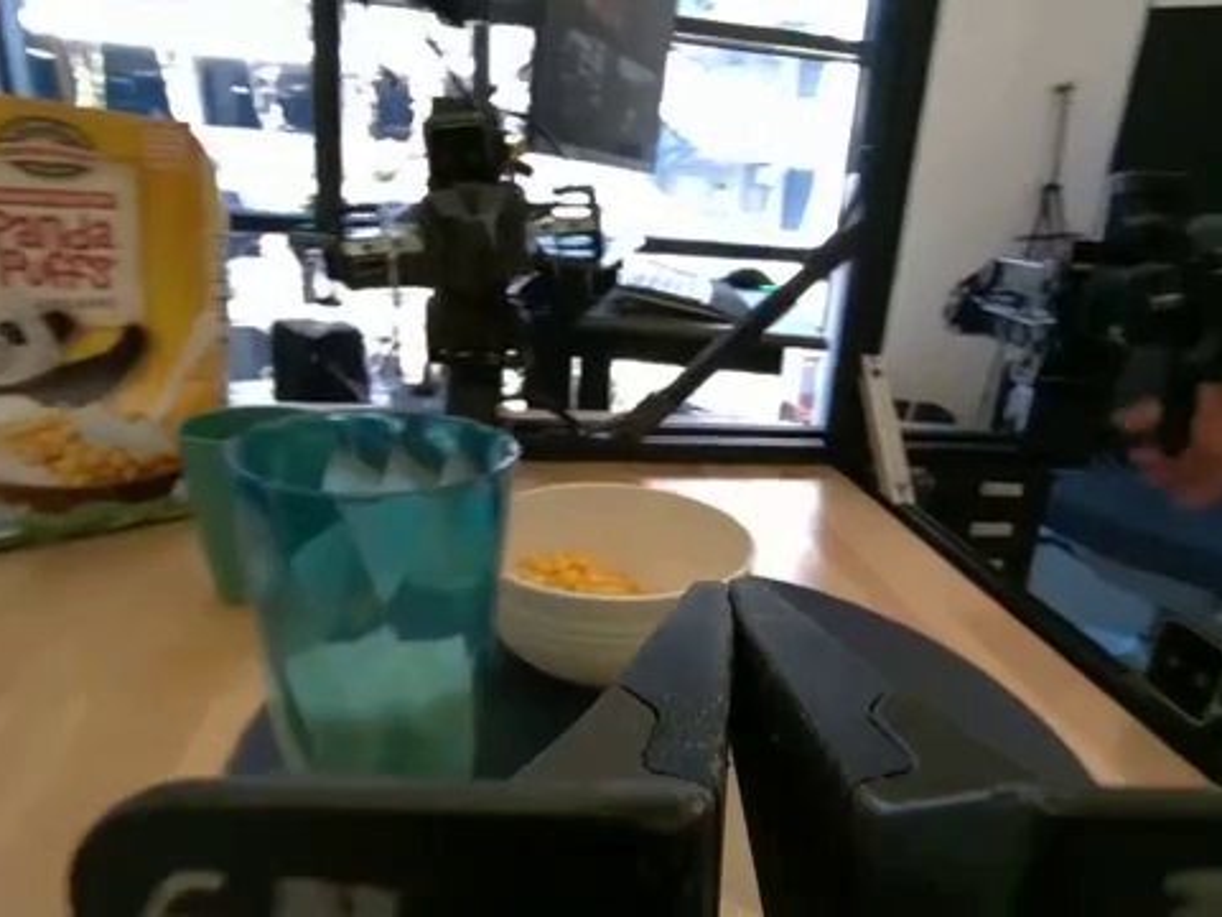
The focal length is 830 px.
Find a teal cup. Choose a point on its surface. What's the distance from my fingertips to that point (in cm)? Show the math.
Where the fingertips would meet: pixel (720, 611), depth ~ 11.0 cm
Teal cup: pixel (357, 650), depth ~ 23.7 cm
Ahead = object depth - fingertip depth = 23.7 - 11.0 = 12.7 cm
Right of the fingertips ~ -9.3 cm
Down from the fingertips ~ 3.4 cm
Distance = sqrt(ahead**2 + right**2 + down**2) = sqrt(12.7**2 + (-9.3)**2 + 3.4**2) = 16.1 cm
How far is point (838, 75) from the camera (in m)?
3.450
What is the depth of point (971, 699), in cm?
43.4
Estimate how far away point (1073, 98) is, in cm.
333.5
